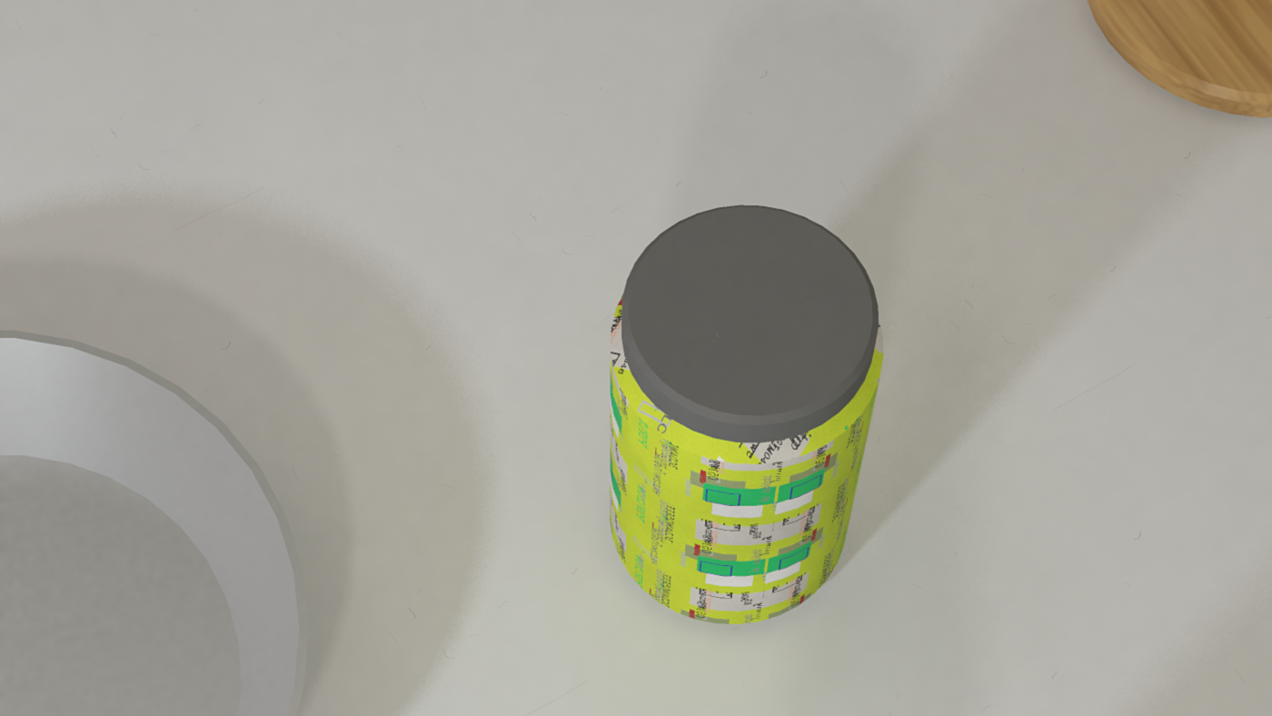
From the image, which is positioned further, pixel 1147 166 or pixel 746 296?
pixel 1147 166

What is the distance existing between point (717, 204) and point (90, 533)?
261 millimetres

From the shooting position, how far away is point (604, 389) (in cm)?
81.1

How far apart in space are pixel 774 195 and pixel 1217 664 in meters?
0.24

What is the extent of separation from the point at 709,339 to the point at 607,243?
19.4 cm

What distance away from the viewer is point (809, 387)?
64.7cm

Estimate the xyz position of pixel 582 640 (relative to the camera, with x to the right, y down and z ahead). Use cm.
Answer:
(-1.8, 9.6, 76.1)

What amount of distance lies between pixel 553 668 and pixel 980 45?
31.3 centimetres

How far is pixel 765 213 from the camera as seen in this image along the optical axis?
26.65 inches

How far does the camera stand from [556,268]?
0.84 m

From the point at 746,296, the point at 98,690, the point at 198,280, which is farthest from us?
the point at 198,280

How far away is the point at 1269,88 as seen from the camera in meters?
0.86

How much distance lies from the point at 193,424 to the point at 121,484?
4.7 centimetres

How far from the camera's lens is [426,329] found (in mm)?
822

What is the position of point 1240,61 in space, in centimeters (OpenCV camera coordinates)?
(23.5, -11.5, 87.1)

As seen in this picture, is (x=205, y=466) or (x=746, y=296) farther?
(x=205, y=466)

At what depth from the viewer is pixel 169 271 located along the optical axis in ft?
2.73

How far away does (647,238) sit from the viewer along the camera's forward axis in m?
0.84

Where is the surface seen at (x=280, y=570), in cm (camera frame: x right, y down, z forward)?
(-11.6, 6.9, 73.1)

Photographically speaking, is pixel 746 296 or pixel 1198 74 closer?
pixel 746 296

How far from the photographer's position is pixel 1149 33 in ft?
2.88

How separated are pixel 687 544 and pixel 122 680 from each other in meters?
0.20

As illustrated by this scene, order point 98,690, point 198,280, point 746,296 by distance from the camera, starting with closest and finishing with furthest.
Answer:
point 746,296 → point 98,690 → point 198,280
